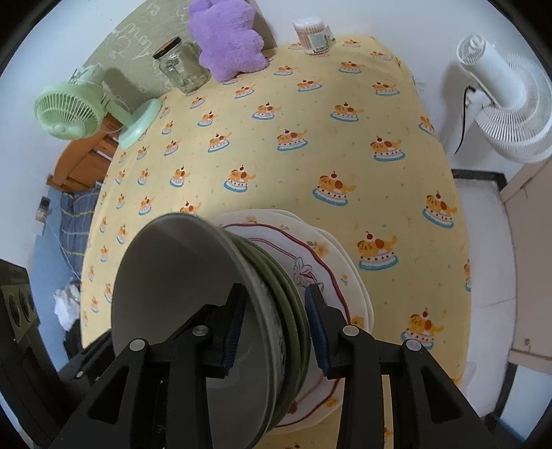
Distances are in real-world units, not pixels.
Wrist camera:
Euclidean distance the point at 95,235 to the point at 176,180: 0.30 m.
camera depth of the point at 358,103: 0.22 m.
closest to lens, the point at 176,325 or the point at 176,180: The point at 176,325.
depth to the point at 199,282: 0.14 m.
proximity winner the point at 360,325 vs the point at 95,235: The point at 360,325.
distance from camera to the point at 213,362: 0.06 m.
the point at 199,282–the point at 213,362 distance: 0.08 m.
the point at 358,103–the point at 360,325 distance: 0.26 m.
